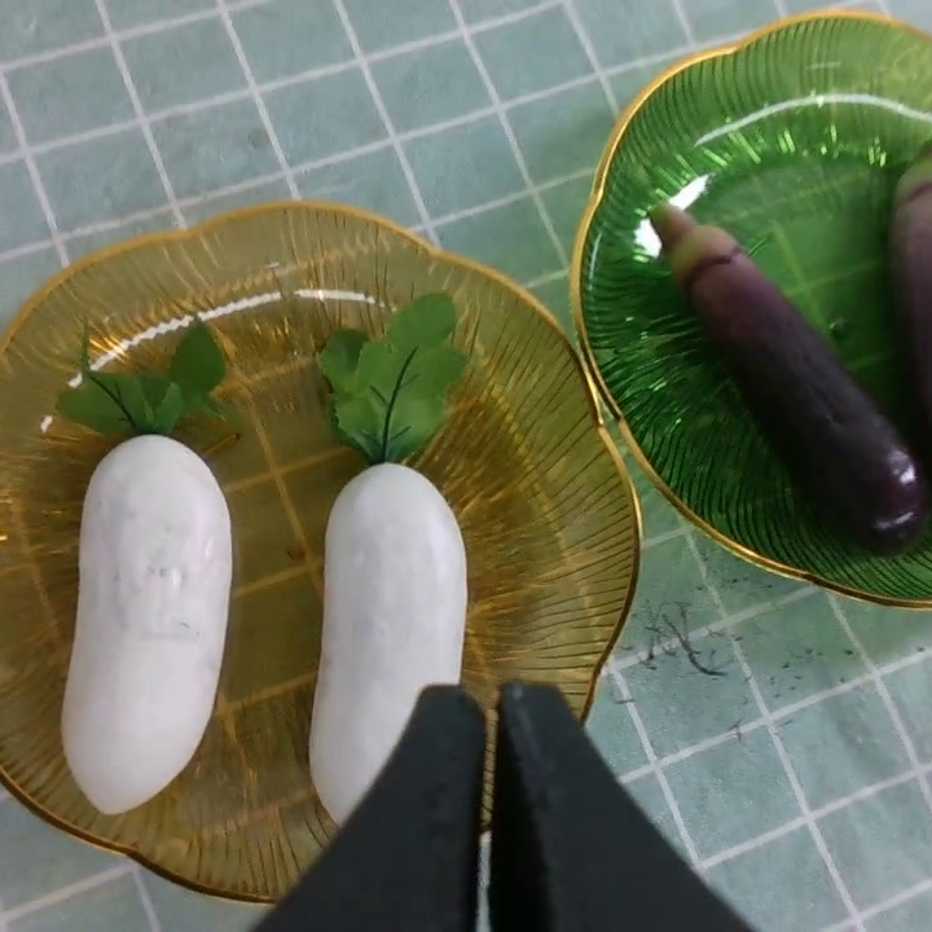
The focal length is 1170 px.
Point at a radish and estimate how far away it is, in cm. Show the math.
Pixel: (396, 571)
Endpoints: (326, 558), (465, 561)
Size in the image = √((465 - 326)² + (561 - 558)²) = 139 px
Real size ≈ 4.9 cm
Depth = focal length × real size / size in the image = 1170 × 4.9 / 139 = 41.2 cm
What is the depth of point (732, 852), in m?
0.437
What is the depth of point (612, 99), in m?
0.504
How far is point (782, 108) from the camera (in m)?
0.486
